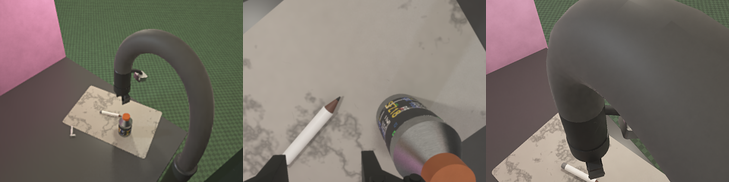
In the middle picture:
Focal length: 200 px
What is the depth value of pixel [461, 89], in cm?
24.3 centimetres.

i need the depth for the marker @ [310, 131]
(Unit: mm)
220 millimetres.

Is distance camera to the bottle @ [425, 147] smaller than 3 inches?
Nope.

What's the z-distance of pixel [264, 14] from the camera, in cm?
20.3 centimetres.

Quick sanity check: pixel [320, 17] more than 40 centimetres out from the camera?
Nope.

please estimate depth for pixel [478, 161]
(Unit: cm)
27.3 centimetres.

